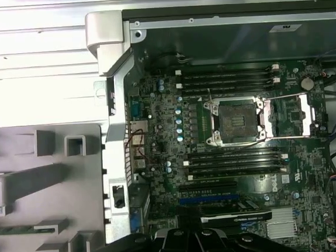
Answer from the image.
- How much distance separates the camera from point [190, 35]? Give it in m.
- 0.238 meters
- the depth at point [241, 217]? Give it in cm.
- 28.0 centimeters
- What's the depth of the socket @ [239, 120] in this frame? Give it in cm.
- 35.5 centimeters
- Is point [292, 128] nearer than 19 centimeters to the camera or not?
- nope
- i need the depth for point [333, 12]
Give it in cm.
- 21.2 centimeters
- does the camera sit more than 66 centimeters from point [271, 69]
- nope
